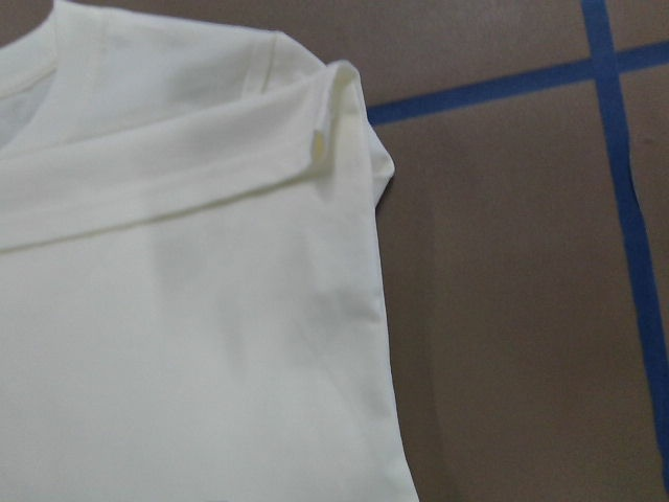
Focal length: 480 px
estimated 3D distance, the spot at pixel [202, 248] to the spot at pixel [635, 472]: 228 millimeters
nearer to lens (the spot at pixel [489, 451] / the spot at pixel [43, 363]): the spot at pixel [489, 451]
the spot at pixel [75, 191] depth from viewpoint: 266 millimeters
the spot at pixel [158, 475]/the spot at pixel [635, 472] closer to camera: the spot at pixel [635, 472]
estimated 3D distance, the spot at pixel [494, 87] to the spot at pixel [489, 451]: 170 millimeters
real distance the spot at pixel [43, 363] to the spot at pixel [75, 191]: 98 millimeters
